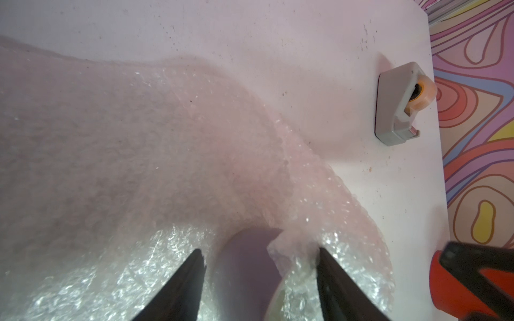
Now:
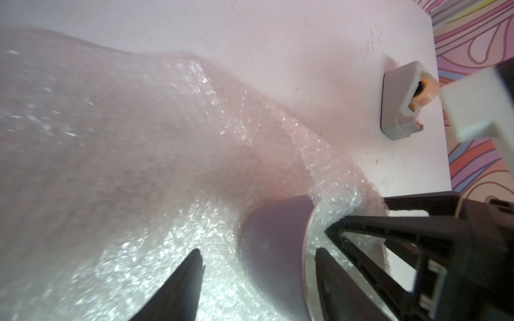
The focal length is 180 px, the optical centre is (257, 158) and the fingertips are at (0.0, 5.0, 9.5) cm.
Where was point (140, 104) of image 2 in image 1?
[88, 118]
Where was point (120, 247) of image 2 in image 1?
[57, 293]
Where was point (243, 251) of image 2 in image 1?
[216, 285]
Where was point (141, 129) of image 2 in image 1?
[89, 148]
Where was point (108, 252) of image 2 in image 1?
[39, 302]
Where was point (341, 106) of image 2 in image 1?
[333, 111]
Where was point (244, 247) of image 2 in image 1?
[216, 281]
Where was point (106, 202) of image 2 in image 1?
[38, 240]
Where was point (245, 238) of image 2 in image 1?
[218, 271]
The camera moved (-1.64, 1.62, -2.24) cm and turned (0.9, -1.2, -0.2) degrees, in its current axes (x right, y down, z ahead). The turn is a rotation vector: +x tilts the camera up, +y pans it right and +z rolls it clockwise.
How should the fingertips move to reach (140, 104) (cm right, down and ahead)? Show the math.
Match in image 1: (88, 118)
Lens distortion: small
With the camera's turn undone = (88, 118) rotated by (-0.9, 1.2, 0.2) degrees = (96, 121)
Disparity in x = 96 - 140 = -44 px
Pixels from centre = 96 - 257 = -161 px
Depth = (focal length * move right - pixels from centre * move ahead) / disparity = (180 * (-1.64) - (-161) * (-2.24)) / (-44) = (-295.2 - 360.64) / (-44) = -655.84 / (-44) = 14.9 cm
Right of the camera: about -9.7 cm
Down from the camera: about -4.2 cm
From the fingertips = (right, down, depth) - fingertips = (-9.7, -4.2, 14.9) - (0.0, 5.0, 9.5) = (-9.7, -9.2, 5.4) cm
Between the fingers? no
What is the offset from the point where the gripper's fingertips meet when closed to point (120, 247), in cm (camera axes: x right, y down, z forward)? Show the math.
Match in image 1: (57, 293)
Lens distortion: small
With the camera's turn undone = (57, 293) rotated by (-0.9, 1.2, 0.2) degrees = (62, 294)
Disparity in x = 62 - 120 = -58 px
Pixels from centre = 62 - 257 = -195 px
Depth = (focal length * move right - pixels from centre * move ahead) / disparity = (180 * (-1.64) - (-195) * (-2.24)) / (-58) = (-295.2 - 436.8) / (-58) = -732 / (-58) = 12.6 cm
Right of the camera: about -9.6 cm
Down from the camera: about 5.9 cm
From the fingertips = (right, down, depth) - fingertips = (-9.6, 5.9, 12.6) - (0.0, 5.0, 9.5) = (-9.6, 0.9, 3.1) cm
Between the fingers? no
